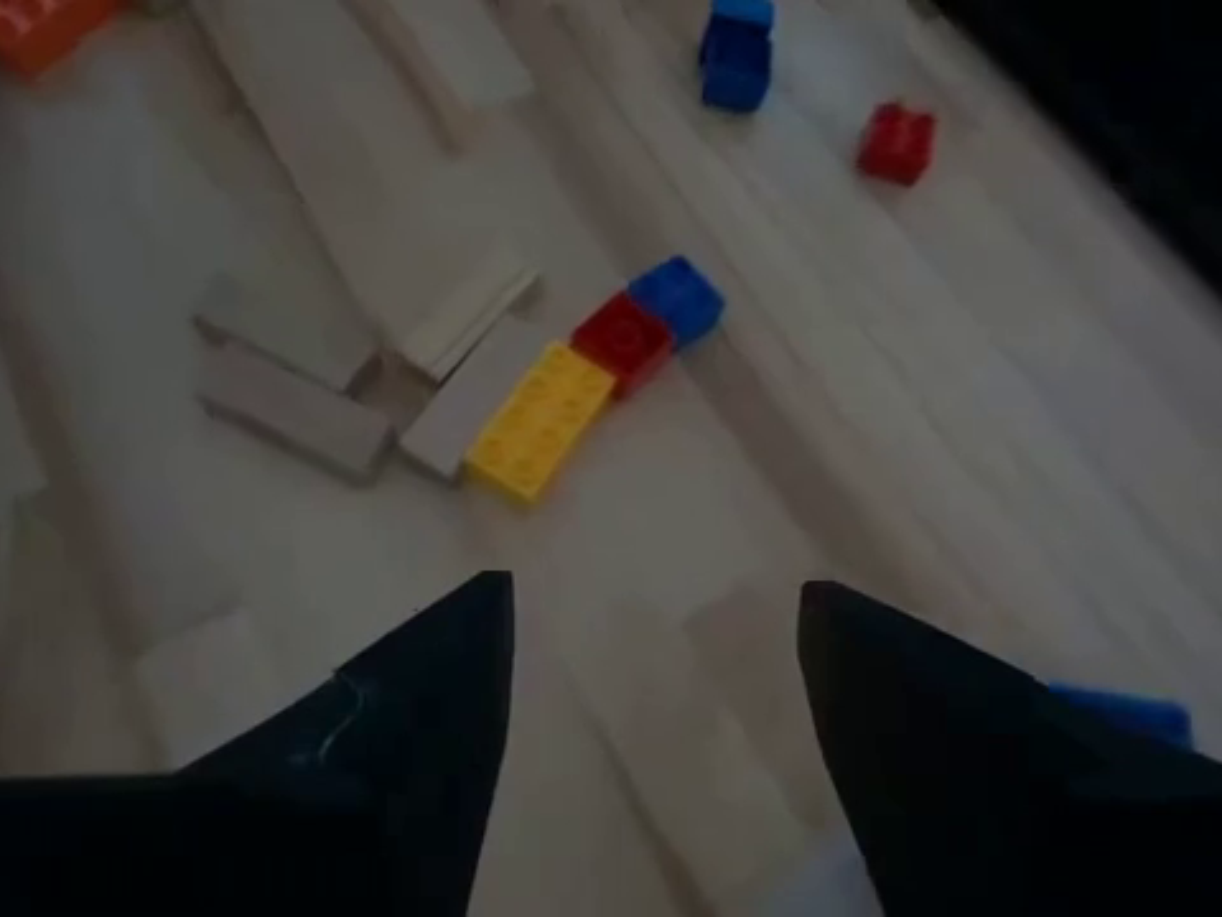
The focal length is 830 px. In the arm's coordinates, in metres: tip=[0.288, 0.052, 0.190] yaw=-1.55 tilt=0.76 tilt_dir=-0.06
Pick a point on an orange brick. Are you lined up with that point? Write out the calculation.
Orange brick: at (34, 47)
Where the gripper would land if it went straight down: (572, 736)
Error right in the picture: about -0.254 m
Error up in the picture: about 0.300 m
Picture right, in the arm's axes = (cos(yaw), sin(yaw)) = (cos(-1.55), sin(-1.55)) = (0.021, -1.000)
Picture up, in the arm's axes = (-sin(yaw), cos(yaw)) = (1.000, 0.021)
Move = error right * picture right + error up * picture up = -0.254 * (0.021, -1.000) + 0.300 * (1.000, 0.021) = (0.295, 0.260) m
New position = tip + move = (0.288, 0.052) + (0.295, 0.260) = (0.583, 0.312) m
Length of the move = sqrt(0.295^2 + 0.260^2) = 0.393 m
Lined up (within 0.02 m)? 0.393 >= 0.02, so no
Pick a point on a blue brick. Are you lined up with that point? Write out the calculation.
Blue brick: at (673, 291)
Where the gripper would land if it went straight down: (572, 736)
Error right in the picture: about 0.041 m
Error up in the picture: about 0.182 m
Picture right, in the arm's axes = (cos(yaw), sin(yaw)) = (cos(-1.55), sin(-1.55)) = (0.021, -1.000)
Picture up, in the arm's axes = (-sin(yaw), cos(yaw)) = (1.000, 0.021)
Move = error right * picture right + error up * picture up = 0.041 * (0.021, -1.000) + 0.182 * (1.000, 0.021) = (0.183, -0.037) m
New position = tip + move = (0.288, 0.052) + (0.183, -0.037) = (0.471, 0.015) m
Length of the move = sqrt(0.183^2 + (-0.037)^2) = 0.187 m
Lined up (within 0.02 m)? 0.187 >= 0.02, so no
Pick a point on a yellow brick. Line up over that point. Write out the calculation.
Yellow brick: at (520, 449)
Where the gripper would land if it went straight down: (572, 736)
Error right in the picture: about -0.022 m
Error up in the picture: about 0.104 m
Picture right, in the arm's axes = (cos(yaw), sin(yaw)) = (cos(-1.55), sin(-1.55)) = (0.021, -1.000)
Picture up, in the arm's axes = (-sin(yaw), cos(yaw)) = (1.000, 0.021)
Move = error right * picture right + error up * picture up = -0.022 * (0.021, -1.000) + 0.104 * (1.000, 0.021) = (0.104, 0.024) m
New position = tip + move = (0.288, 0.052) + (0.104, 0.024) = (0.392, 0.076) m
Length of the move = sqrt(0.104^2 + 0.024^2) = 0.107 m
Already lined up (within 0.02 m)? 0.107 >= 0.02, so no
